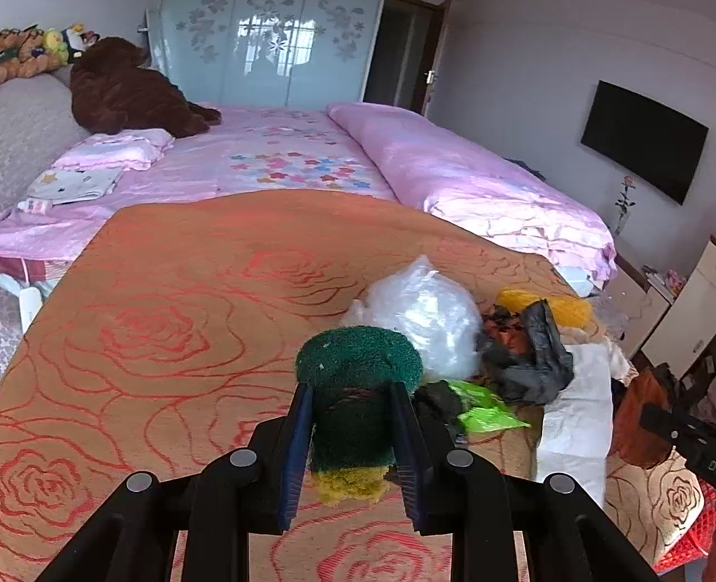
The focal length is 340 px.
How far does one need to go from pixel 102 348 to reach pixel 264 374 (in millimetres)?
117

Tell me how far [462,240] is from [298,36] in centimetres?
344.3

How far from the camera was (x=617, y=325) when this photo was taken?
1050 millimetres

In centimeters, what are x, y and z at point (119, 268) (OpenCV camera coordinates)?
(-20.8, -2.3, 24.8)

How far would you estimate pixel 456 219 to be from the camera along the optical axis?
73.9 cm

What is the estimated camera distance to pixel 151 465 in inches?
5.36

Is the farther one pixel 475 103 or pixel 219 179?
pixel 475 103

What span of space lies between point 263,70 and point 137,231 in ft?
11.26

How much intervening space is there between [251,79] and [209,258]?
3.48 m

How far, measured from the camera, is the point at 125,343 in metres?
0.19

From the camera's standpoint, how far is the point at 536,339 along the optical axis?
0.18 meters

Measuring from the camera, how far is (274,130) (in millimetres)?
1408

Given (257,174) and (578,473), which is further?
(257,174)

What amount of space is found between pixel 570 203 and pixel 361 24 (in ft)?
10.10

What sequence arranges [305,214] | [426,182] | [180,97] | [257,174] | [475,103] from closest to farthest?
[305,214] → [426,182] → [257,174] → [180,97] → [475,103]

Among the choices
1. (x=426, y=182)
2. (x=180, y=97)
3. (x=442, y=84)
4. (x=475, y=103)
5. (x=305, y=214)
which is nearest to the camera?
(x=305, y=214)

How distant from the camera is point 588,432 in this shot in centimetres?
17.7

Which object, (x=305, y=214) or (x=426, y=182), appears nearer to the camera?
(x=305, y=214)

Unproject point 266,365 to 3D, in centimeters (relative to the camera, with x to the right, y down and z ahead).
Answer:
(-5.9, 4.8, 21.2)

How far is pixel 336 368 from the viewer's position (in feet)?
0.39

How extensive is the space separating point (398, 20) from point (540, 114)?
202.2 cm

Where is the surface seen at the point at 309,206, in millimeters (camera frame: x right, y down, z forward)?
(-64, -113, 447)

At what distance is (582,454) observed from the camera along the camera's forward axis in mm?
170
